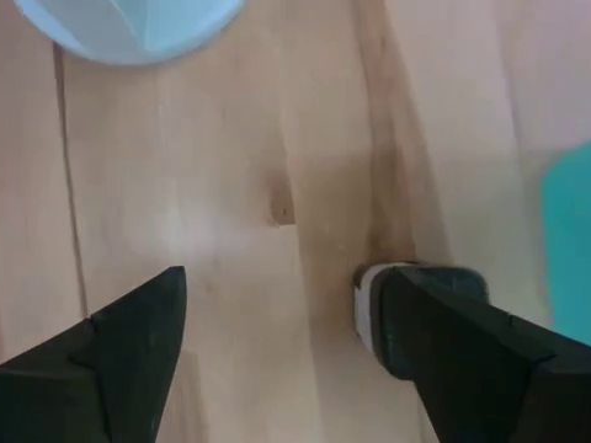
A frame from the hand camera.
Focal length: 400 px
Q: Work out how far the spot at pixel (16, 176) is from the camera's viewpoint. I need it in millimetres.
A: I'd estimate 149 millimetres.
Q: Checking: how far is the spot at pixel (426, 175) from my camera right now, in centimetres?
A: About 16.0 centimetres from the camera.
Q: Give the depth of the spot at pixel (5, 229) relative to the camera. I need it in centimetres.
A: About 14.8 centimetres.
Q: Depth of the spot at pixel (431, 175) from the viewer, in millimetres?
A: 160 millimetres.
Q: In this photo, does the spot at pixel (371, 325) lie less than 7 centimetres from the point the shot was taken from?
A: Nope.
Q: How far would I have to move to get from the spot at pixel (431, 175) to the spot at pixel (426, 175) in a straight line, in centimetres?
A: Somewhere around 0.2 centimetres.
